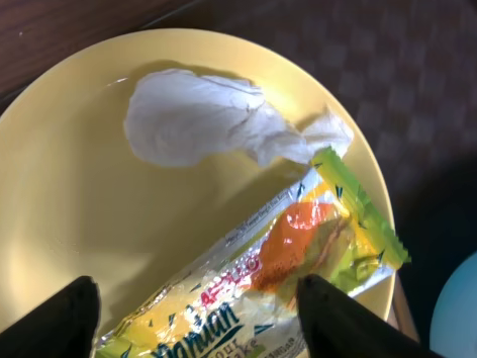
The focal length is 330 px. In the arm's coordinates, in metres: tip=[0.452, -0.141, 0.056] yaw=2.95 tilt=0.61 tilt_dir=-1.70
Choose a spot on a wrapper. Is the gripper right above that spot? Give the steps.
Wrapper: pixel (218, 314)
Going straight down, the gripper lands at: (197, 274)
Offset right in the image ≈ 0.008 m
Offset up in the image ≈ -0.015 m
Image right, in the arm's axes = (cos(yaw), sin(yaw)) = (cos(2.95), sin(2.95)) = (-0.982, 0.190)
Image up, in the arm's axes = (-sin(yaw), cos(yaw)) = (-0.190, -0.982)
Move = offset right · image right + offset up · image up = 0.008 · (-0.982, 0.190) + (-0.015) · (-0.190, -0.982) = (-0.005, 0.016) m
Goal = tip + move = (0.452, -0.141) + (-0.005, 0.016) = (0.447, -0.125) m
Distance to move = √((-0.005)² + 0.016²) = 0.017 m
Lined up (within 0.02 m)? 0.017 < 0.02, so yes
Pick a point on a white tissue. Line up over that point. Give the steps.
White tissue: pixel (198, 115)
Going straight down, the gripper lands at: (197, 274)
Offset right in the image ≈ 0.000 m
Offset up in the image ≈ 0.066 m
Image right, in the arm's axes = (cos(yaw), sin(yaw)) = (cos(2.95), sin(2.95)) = (-0.982, 0.190)
Image up, in the arm's axes = (-sin(yaw), cos(yaw)) = (-0.190, -0.982)
Move = offset right · image right + offset up · image up = 0.000 · (-0.982, 0.190) + 0.066 · (-0.190, -0.982) = (-0.013, -0.065) m
Goal = tip + move = (0.452, -0.141) + (-0.013, -0.065) = (0.439, -0.206) m
Distance to move = √((-0.013)² + (-0.065)²) = 0.066 m
Already lined up (within 0.02 m)? 0.066 ≥ 0.02, so no
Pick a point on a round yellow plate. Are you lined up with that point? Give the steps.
Round yellow plate: pixel (75, 211)
Going straight down, the gripper lands at: (197, 274)
Offset right in the image ≈ -0.060 m
Offset up in the image ≈ 0.026 m
Image right, in the arm's axes = (cos(yaw), sin(yaw)) = (cos(2.95), sin(2.95)) = (-0.982, 0.190)
Image up, in the arm's axes = (-sin(yaw), cos(yaw)) = (-0.190, -0.982)
Move = offset right · image right + offset up · image up = -0.060 · (-0.982, 0.190) + 0.026 · (-0.190, -0.982) = (0.054, -0.037) m
Goal = tip + move = (0.452, -0.141) + (0.054, -0.037) = (0.506, -0.178) m
Distance to move = √(0.054² + (-0.037)²) = 0.065 m
Lined up (within 0.02 m)? 0.065 ≥ 0.02, so no
